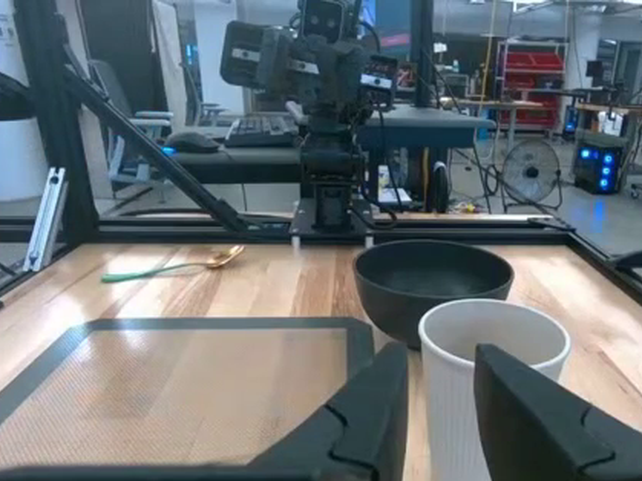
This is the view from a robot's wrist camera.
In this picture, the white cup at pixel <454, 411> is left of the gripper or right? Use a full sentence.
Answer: The white cup at pixel <454, 411> is positioned to the gripper's right.
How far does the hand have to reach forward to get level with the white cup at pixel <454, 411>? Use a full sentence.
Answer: The forward distance from the fingertips along the gripper's axis to the white cup at pixel <454, 411> is 12.8 cm.
